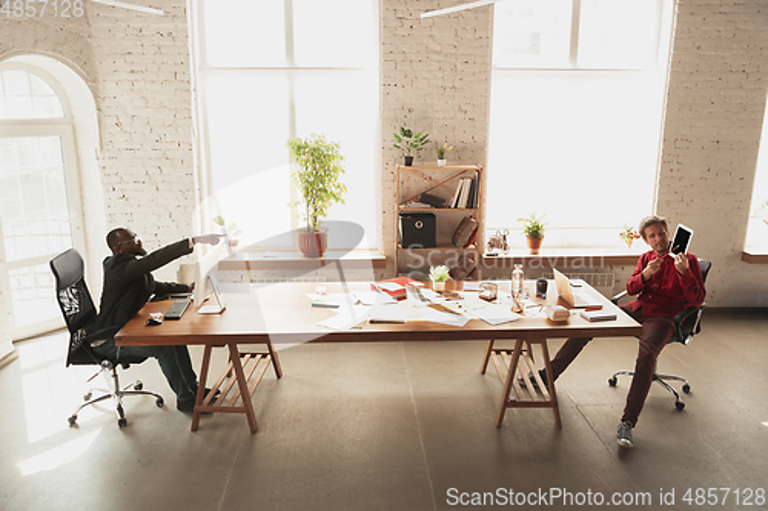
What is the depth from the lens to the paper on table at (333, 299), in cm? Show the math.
Opposite edges: (311, 300), (358, 300)
Actual span across the view ≈ 34.9 cm
Apparent span = 358 − 311 = 47 px
Focal length ≈ 560 px
Distance from the camera = focal length × actual span ÷ apparent span = 560 × 34.9 ÷ 47 = 415.8 cm
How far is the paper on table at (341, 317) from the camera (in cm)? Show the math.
Opposite edges: (318, 324), (370, 308)
Actual span across the view ≈ 36.5 cm
Apparent span = √((370 − 318)² + (324 − 308)²) = 54 px
Distance from the camera = focal length × actual span ÷ apparent span = 560 × 36.5 ÷ 54 = 378.5 cm
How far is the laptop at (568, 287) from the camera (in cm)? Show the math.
Opposite edges: (553, 278), (601, 307)
Actual span across the view ≈ 40.2 cm
Apparent span = √((601 − 553)² + (307 − 278)²) = 56 px
Distance from the camera = focal length × actual span ÷ apparent span = 560 × 40.2 ÷ 56 = 402.0 cm
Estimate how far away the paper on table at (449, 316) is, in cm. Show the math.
Opposite edges: (424, 309), (469, 320)
Actual span across the view ≈ 30.7 cm
Apparent span = √((469 − 424)² + (320 − 309)²) = 46 px
Distance from the camera = focal length × actual span ÷ apparent span = 560 × 30.7 ÷ 46 = 373.7 cm
